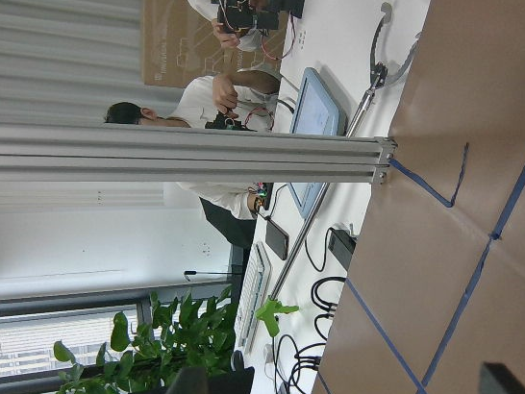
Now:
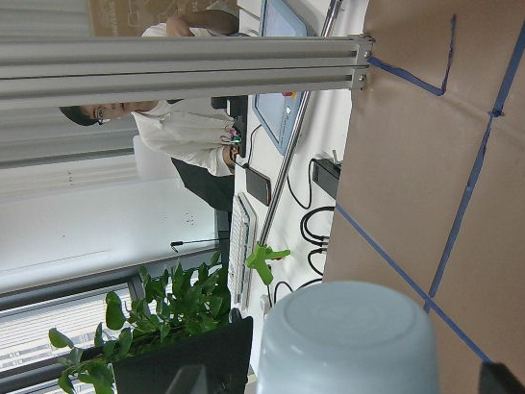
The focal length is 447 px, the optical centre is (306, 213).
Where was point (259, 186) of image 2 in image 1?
[277, 240]
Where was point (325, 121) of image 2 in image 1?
[346, 196]
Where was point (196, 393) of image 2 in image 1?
on the gripper
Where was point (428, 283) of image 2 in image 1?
[422, 373]
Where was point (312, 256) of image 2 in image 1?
[319, 320]
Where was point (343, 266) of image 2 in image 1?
[346, 338]
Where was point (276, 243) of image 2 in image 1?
[286, 298]
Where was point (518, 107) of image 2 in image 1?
[514, 236]
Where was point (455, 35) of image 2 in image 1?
[466, 160]
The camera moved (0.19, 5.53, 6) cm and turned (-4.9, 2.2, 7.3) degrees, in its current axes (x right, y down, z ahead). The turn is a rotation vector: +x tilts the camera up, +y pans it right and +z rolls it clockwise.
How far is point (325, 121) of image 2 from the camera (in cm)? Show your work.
In image 1: (346, 196)
Lens distortion: small
Without the rotation = (346, 196) rotated by (4.9, -2.2, -7.3) degrees = (324, 154)
Shift in y = 154 - 121 = 33 px
Pixels from centre = 154 - 213 = -59 px
Depth = (focal length * move down - pixels from centre * move ahead) / shift = (447 * 5.53 - (-59) * 6) / 33 = (2471.91 - (-354)) / 33 = 2825.91 / 33 = 85.6 cm
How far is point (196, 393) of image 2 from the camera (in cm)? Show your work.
In image 1: it moves with the camera, so can't triangulate
Estimated depth: about 13.3 cm
